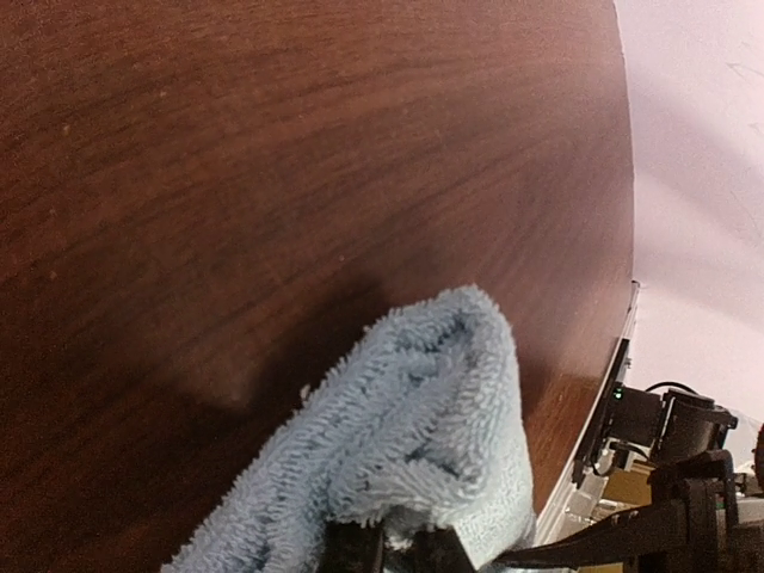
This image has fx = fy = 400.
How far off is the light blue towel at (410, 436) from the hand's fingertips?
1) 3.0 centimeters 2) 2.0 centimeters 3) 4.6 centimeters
1
